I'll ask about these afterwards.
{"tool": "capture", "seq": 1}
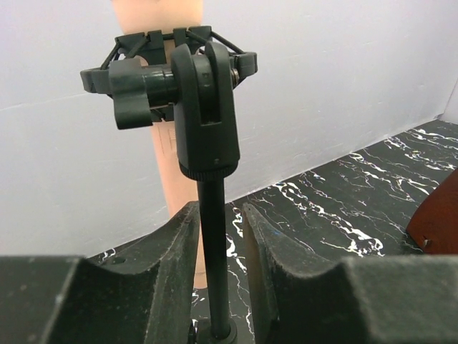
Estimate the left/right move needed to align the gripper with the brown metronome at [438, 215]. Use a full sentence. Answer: To line the gripper up with the brown metronome at [438, 215], it needs to move 29.7 centimeters to the right.
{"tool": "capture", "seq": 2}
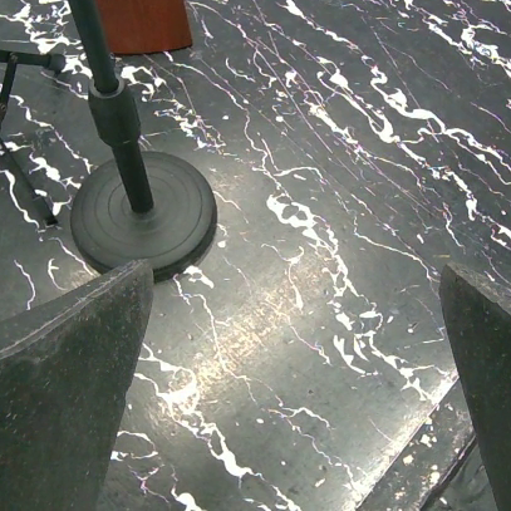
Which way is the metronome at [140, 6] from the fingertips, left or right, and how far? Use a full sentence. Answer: Seen from the wrist camera, the metronome at [140, 6] is offset from the fingertips by 14.3 centimeters to the left.
